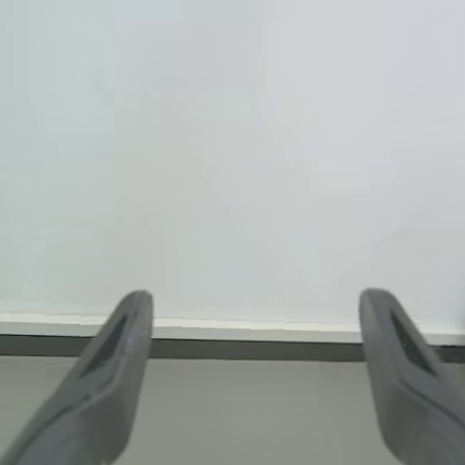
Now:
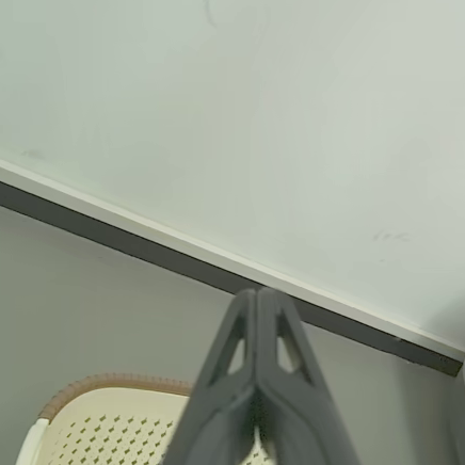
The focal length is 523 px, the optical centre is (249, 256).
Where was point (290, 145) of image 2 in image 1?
[248, 198]
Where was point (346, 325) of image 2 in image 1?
hidden
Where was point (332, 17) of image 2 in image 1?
[238, 57]
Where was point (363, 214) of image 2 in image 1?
[354, 238]
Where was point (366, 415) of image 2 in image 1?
hidden
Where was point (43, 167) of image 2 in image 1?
[8, 305]
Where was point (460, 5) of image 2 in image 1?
out of view
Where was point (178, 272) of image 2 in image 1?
[186, 357]
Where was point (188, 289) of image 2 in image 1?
[200, 372]
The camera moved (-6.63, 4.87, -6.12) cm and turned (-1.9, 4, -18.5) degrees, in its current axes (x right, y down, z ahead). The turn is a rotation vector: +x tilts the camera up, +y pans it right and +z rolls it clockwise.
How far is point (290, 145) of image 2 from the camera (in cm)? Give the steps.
Same point in image 1: (248, 198)
Lens distortion: small
Corrected for the turn = (248, 198) rotated by (1.9, -4, 18.5) degrees = (233, 177)
Disparity in x = 233 - 290 = -57 px
Pixels from centre = 233 - 249 = -16 px
Depth = (focal length * move right - pixels from centre * move ahead) / disparity = (523 * (-6.63) - (-16) * (-6.12)) / (-57) = (-3467.49 - 97.92) / (-57) = -3565.41 / (-57) = 62.6 cm
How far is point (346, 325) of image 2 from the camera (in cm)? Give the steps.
Same point in image 1: hidden, so can't triangulate
Depth: about 85.6 cm
